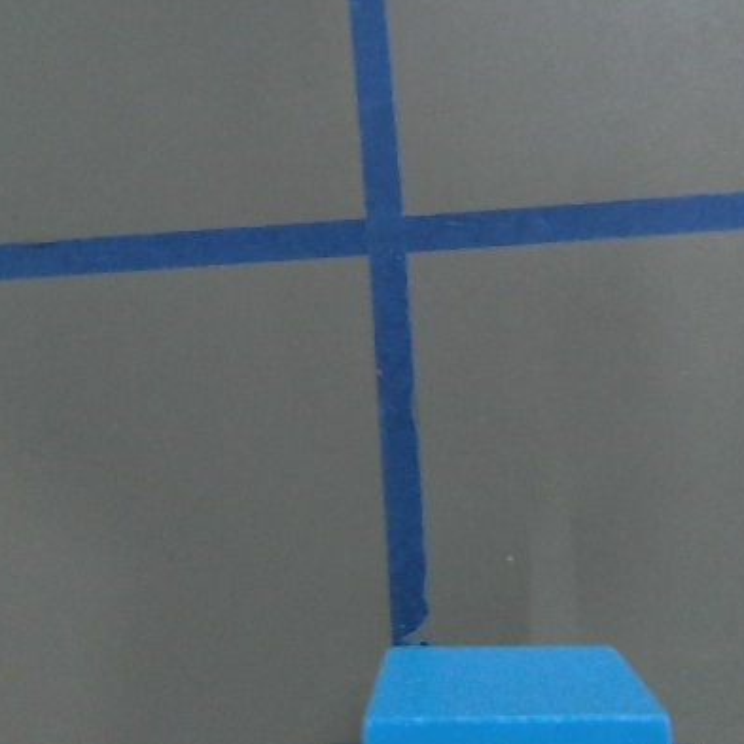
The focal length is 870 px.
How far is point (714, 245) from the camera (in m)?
0.23
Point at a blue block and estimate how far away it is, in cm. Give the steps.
Location: (455, 707)
Edge pixels: (368, 708), (661, 708)
Apparent span = 661 - 368 = 293 px
True span: about 4.9 cm
Depth = focal length * true span / apparent span = 870 * 4.9 / 293 = 14.5 cm
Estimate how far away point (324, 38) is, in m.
0.24
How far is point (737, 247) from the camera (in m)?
0.23
